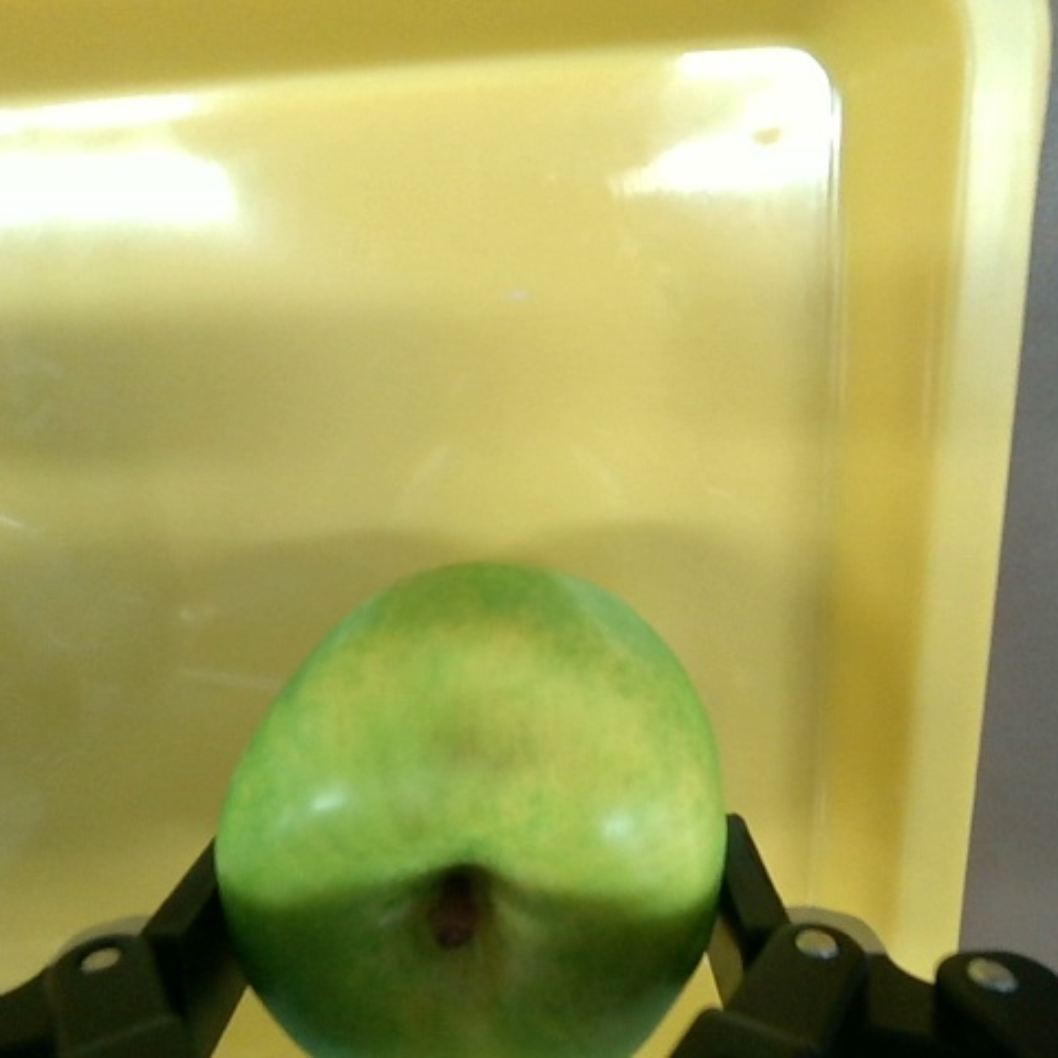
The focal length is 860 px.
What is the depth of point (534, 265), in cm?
16.5
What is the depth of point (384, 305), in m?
0.17
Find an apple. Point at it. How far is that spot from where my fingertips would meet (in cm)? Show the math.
Where the fingertips would meet: at (485, 843), depth ~ 16.4 cm
Apple: at (474, 821), depth ~ 11.1 cm
Ahead = object depth - fingertip depth = 11.1 - 16.4 = -5.3 cm
Right of the fingertips ~ 0.2 cm
Down from the fingertips ~ -2.2 cm
Straight-line distance = sqrt(ahead**2 + right**2 + down**2) = sqrt((-5.3)**2 + 0.2**2 + (-2.2)**2) = 5.7 cm
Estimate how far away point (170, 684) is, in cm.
19.7
